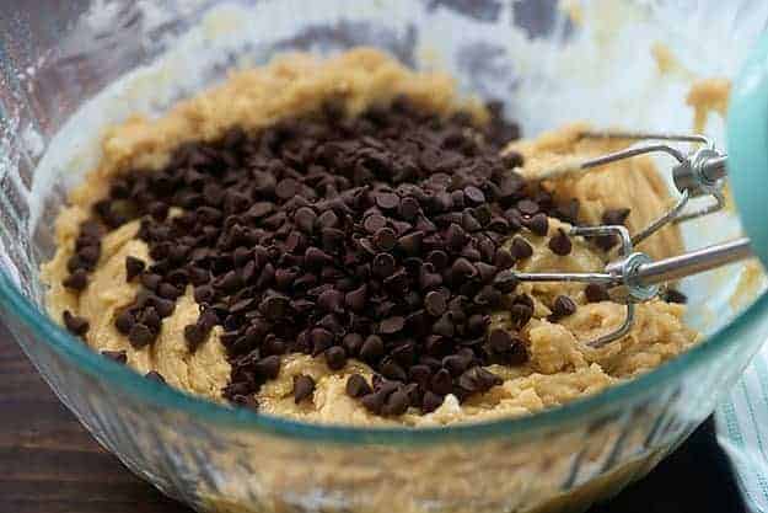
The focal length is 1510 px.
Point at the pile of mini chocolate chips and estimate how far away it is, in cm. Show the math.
Location: (339, 251)
Edge pixels: (79, 241), (624, 217)
Apparent size = √((624 − 79)² + (241 − 217)²) = 546 px
Physical size ≈ 15.4 cm
Depth = focal length × physical size / apparent size = 1510 × 15.4 / 546 = 42.6 cm
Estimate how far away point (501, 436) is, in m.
0.333
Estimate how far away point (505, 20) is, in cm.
51.4
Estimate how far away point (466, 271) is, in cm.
41.0
